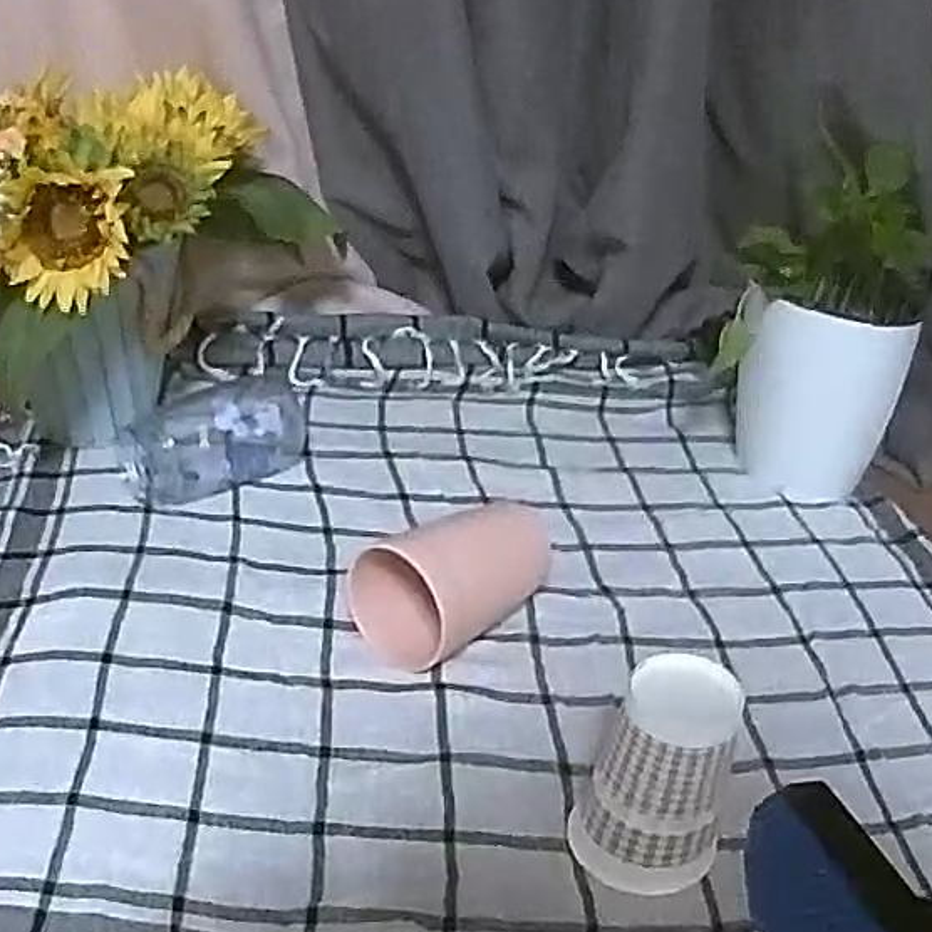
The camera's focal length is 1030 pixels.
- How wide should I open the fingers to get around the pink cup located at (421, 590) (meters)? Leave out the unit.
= 0.066
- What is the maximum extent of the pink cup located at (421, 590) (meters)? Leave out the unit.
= 0.121
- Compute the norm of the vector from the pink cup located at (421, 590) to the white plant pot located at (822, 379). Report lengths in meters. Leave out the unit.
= 0.361
